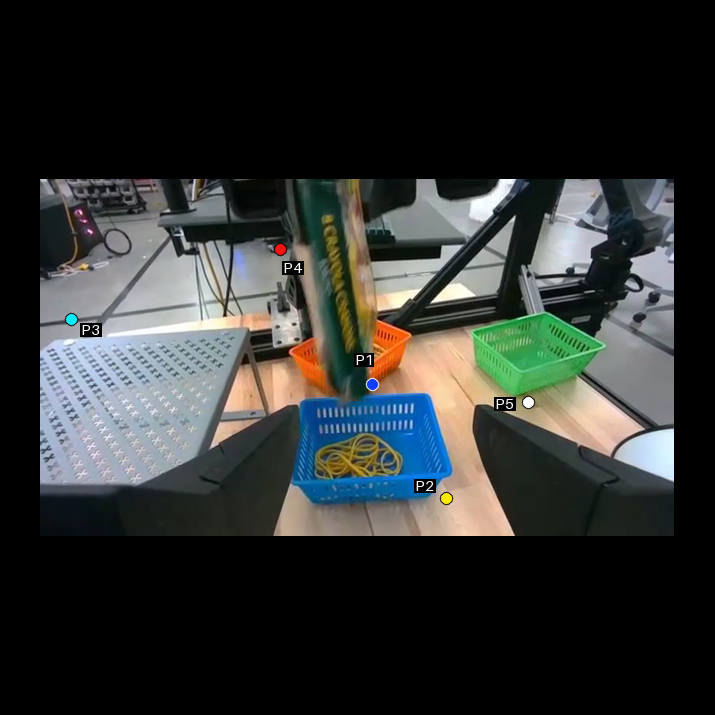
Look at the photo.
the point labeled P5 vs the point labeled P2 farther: point labeled P5
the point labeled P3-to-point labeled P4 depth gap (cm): 90.8
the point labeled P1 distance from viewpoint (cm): 47.1
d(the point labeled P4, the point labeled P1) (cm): 326.1
